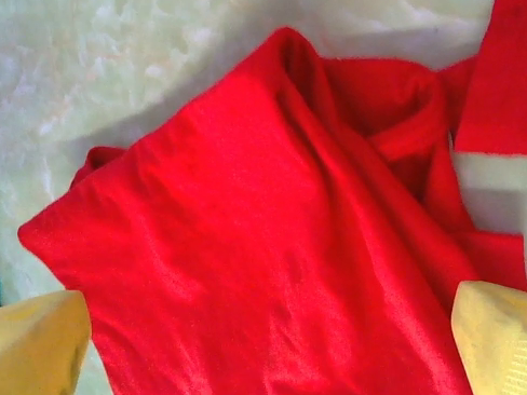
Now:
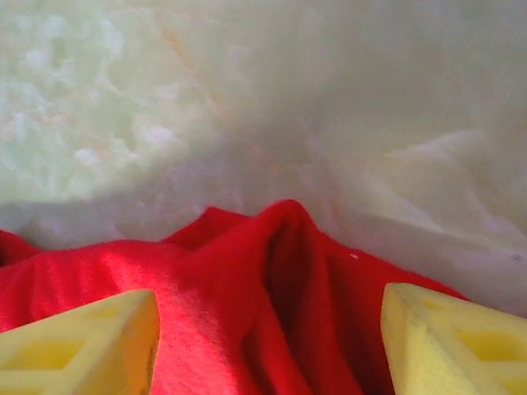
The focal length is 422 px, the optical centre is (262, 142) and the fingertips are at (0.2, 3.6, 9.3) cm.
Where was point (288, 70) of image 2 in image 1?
out of view
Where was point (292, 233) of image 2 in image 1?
[297, 50]
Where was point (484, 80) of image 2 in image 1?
out of view
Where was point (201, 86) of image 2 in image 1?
out of view
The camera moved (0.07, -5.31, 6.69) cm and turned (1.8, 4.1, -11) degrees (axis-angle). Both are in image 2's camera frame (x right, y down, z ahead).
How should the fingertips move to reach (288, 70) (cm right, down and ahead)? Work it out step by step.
Same point in image 1: out of view, so can't triangulate
Estimated depth ≈ 12.3 cm
Right of the camera = (x - centre x) * depth / focal length = (288 - 262) * 12.3 / 422 = 0.8 cm
Down from the camera = (y - centre y) * depth / focal length = (70 - 142) * 12.3 / 422 = -2.1 cm
Offset = (right, down, depth) - fingertips = (0.8, -2.1, 12.3) - (0.2, 3.6, 9.3) = (0.6, -5.7, 3.0) cm
Between the fingers? no
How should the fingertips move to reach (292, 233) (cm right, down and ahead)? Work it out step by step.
Same point in image 1: (297, 50)
Lens distortion: small
Corrected for the turn = (297, 50) rotated by (-1.8, -4.1, 11) degrees = (282, 70)
Disparity in y = 70 - 233 = -163 px
Pixels from centre = 70 - 142 = -72 px
Depth = (focal length * move down - pixels from centre * move ahead) / disparity = (422 * (-5.31) - (-72) * 6.69) / (-163) = (-2240.82 - (-481.68)) / (-163) = -1759.14 / (-163) = 10.8 cm
Right of the camera = (x - centre x) * depth / focal length = (292 - 262) * 10.8 / 422 = 0.8 cm
Down from the camera = (y - centre y) * depth / focal length = (233 - 142) * 10.8 / 422 = 2.3 cm
Offset = (right, down, depth) - fingertips = (0.8, 2.3, 10.8) - (0.2, 3.6, 9.3) = (0.6, -1.3, 1.5) cm
Between the fingers? no
